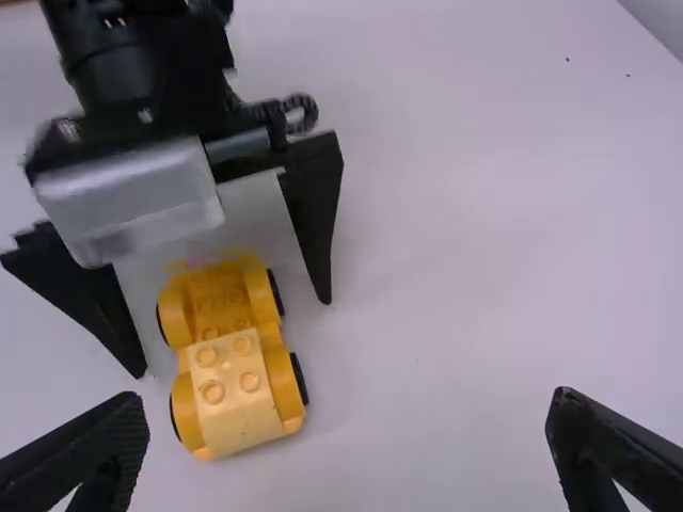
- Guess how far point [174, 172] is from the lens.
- 12.1 cm
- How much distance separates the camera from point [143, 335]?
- 22.8 cm
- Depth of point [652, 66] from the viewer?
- 33.7 cm
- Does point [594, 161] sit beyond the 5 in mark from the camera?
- yes
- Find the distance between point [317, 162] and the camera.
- 18.2 cm
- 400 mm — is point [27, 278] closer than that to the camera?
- yes
